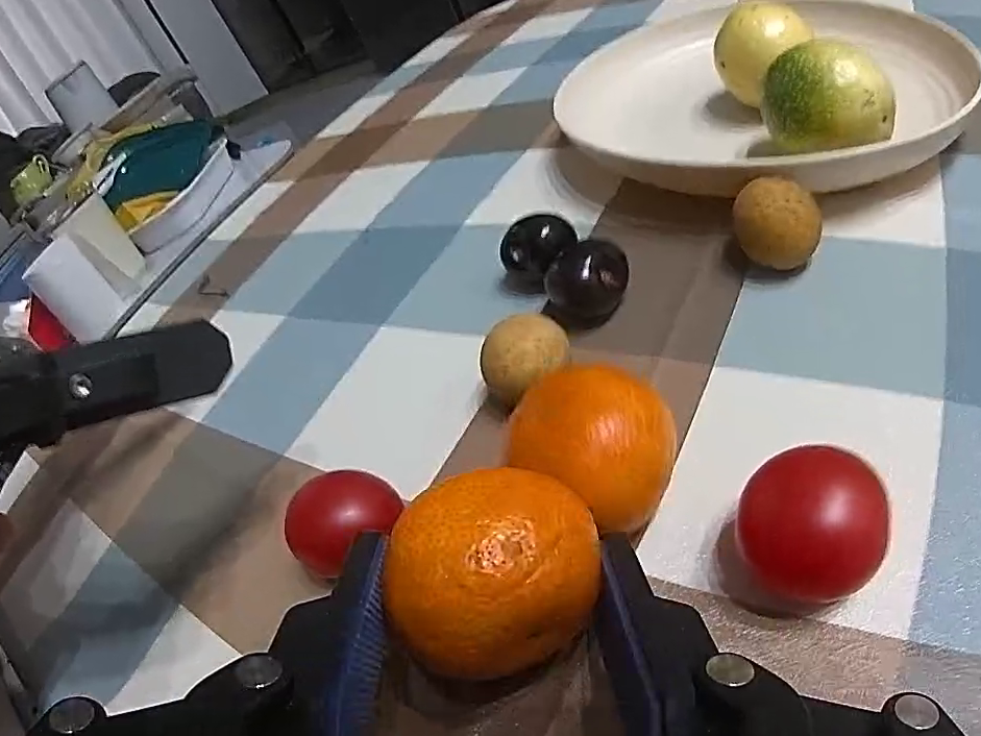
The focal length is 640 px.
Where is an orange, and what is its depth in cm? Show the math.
Position in the image: (491, 559)
Edges: (383, 573), (598, 573)
Size in the image = 598 − 383 = 215 px
Actual size ≈ 3.7 cm
Depth = focal length × actual size / size in the image = 640 × 3.7 / 215 = 11.0 cm
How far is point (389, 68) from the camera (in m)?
2.310
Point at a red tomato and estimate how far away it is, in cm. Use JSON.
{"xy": [810, 521], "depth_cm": 10.5}
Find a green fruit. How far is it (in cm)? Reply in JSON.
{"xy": [827, 93], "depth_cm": 16.7}
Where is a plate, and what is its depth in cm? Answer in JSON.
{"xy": [647, 103], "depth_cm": 28.6}
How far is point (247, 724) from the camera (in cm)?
6.6
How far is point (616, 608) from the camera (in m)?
0.096
